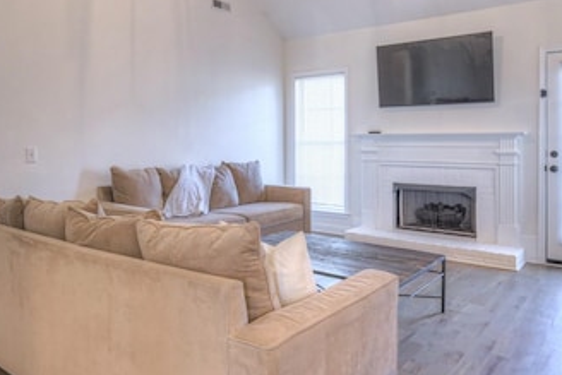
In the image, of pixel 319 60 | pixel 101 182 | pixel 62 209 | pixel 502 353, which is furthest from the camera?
pixel 319 60

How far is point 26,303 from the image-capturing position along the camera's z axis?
7.70ft

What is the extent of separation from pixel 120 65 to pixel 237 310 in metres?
3.60

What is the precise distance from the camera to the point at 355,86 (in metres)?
6.04

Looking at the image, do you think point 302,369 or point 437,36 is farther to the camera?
point 437,36

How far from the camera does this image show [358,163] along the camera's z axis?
20.1 feet

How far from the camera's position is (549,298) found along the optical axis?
400 centimetres

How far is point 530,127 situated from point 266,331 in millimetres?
4356

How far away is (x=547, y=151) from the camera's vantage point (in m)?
4.94

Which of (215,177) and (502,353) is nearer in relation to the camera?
(502,353)

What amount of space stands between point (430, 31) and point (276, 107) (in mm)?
2123

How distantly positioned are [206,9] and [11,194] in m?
2.88

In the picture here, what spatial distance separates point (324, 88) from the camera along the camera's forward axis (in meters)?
6.37

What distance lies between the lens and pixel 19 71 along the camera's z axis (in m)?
3.78

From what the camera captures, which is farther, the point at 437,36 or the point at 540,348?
the point at 437,36

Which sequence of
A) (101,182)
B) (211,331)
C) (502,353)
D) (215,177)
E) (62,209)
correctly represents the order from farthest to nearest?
(215,177), (101,182), (502,353), (62,209), (211,331)

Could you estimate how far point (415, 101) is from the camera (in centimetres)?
552

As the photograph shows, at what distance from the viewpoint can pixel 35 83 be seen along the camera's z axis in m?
3.89

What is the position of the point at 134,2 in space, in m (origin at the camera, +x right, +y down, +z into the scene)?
(-1.43, -1.80, 4.60)

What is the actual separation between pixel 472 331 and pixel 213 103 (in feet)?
11.5

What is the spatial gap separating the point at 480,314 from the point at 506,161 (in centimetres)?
199

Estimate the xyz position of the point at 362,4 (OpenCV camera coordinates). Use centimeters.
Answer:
(92, -211, 557)

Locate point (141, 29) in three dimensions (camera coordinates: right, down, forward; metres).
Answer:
(-1.38, -1.56, 4.69)
